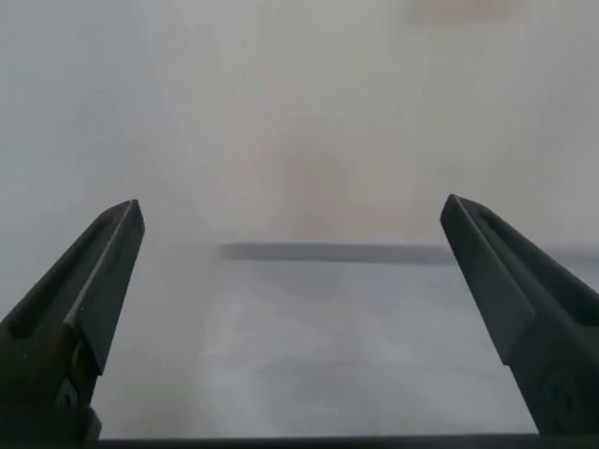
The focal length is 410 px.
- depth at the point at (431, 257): 38 inches
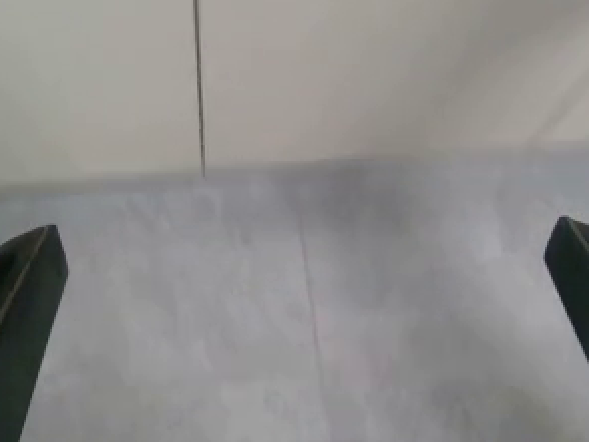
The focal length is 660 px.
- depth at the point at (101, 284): 32 inches
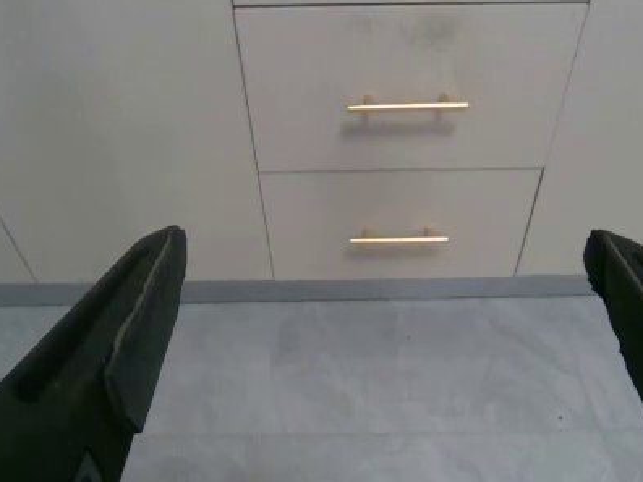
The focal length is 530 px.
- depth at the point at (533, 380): 32 inches
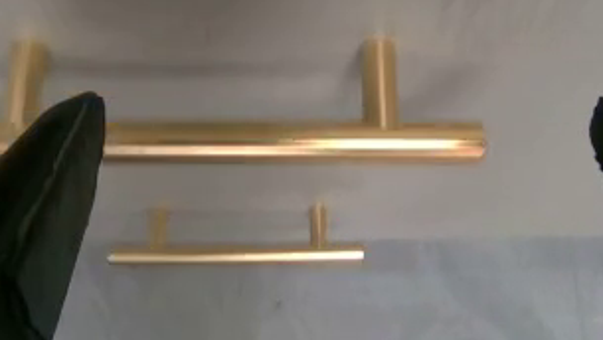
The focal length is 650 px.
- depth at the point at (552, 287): 23 inches
